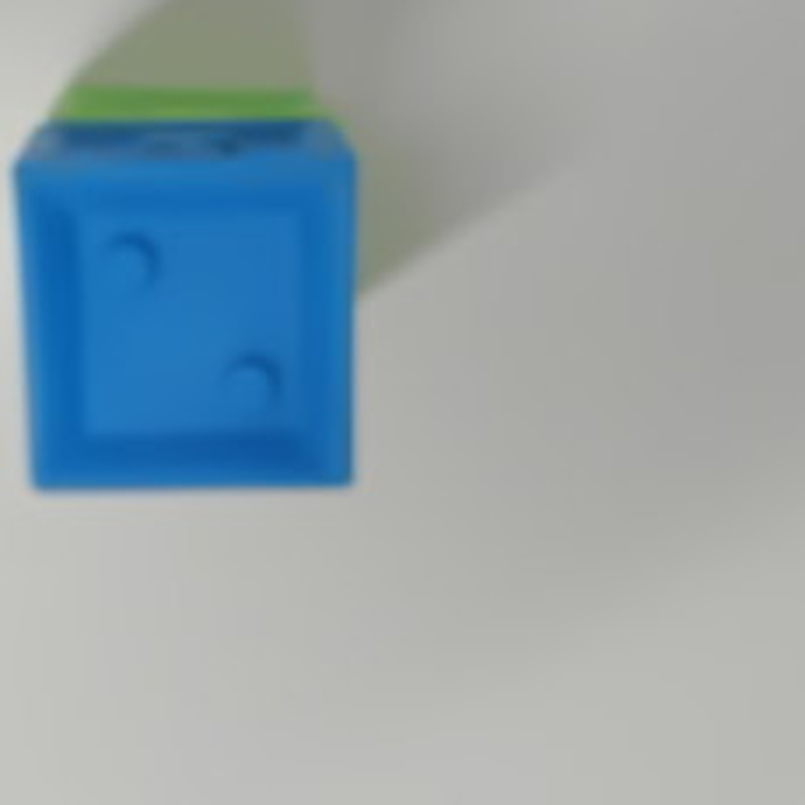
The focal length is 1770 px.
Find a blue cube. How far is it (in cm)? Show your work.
Position in the image: (190, 250)
Endpoints: (27, 306), (353, 301)
Size in pixels = √((353 - 27)² + (306 - 301)²) = 326 px
Physical size ≈ 5.1 cm
Depth = focal length × physical size / size in pixels = 1770 × 5.1 / 326 = 27.7 cm
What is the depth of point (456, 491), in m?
0.400
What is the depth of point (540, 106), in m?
0.374
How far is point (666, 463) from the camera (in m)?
0.397
